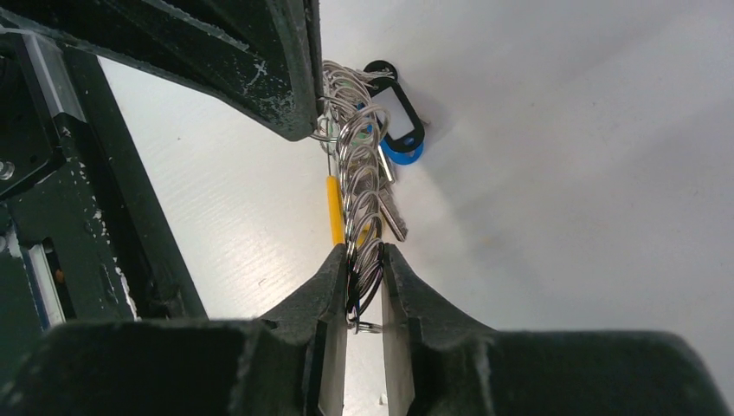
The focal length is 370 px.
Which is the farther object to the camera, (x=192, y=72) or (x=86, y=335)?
(x=192, y=72)

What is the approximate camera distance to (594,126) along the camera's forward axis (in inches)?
8.17

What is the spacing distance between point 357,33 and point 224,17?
185 millimetres

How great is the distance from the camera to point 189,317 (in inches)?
9.16

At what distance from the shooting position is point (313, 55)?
0.100 meters

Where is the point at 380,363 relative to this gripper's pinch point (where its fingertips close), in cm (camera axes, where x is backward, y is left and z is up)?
(-5.2, -0.7, -6.7)

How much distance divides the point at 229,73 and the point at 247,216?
0.149 meters

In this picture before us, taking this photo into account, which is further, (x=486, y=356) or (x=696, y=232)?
(x=696, y=232)

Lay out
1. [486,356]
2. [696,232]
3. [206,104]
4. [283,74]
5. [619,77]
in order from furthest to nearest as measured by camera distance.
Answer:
1. [206,104]
2. [619,77]
3. [696,232]
4. [283,74]
5. [486,356]

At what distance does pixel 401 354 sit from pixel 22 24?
0.098 meters

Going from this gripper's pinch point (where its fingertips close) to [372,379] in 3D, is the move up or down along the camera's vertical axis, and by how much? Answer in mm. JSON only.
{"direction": "down", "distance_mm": 75}

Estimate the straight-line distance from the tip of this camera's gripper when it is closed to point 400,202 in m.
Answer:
0.075

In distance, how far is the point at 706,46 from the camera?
20.6 cm

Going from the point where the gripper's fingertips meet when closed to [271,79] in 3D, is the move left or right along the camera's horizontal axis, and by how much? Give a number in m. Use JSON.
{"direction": "left", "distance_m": 0.024}

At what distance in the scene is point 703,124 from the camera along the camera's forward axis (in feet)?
0.648

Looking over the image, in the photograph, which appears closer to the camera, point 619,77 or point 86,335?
point 86,335

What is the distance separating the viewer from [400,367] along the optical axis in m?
0.065

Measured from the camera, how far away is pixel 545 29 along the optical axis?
0.225m

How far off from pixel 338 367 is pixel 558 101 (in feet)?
0.664

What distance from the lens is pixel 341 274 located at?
0.110 meters

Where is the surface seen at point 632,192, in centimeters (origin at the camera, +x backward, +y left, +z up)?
(-19.6, -14.0, 0.8)

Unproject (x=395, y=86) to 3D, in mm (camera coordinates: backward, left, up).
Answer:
(-232, -15, 76)

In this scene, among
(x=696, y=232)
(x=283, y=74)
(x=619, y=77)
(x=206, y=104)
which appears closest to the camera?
(x=283, y=74)

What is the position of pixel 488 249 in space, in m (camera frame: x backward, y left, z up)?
(-0.204, -0.065, -0.022)

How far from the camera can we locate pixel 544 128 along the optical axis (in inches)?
8.37

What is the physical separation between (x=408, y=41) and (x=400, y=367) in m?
0.223

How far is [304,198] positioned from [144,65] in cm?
14.4
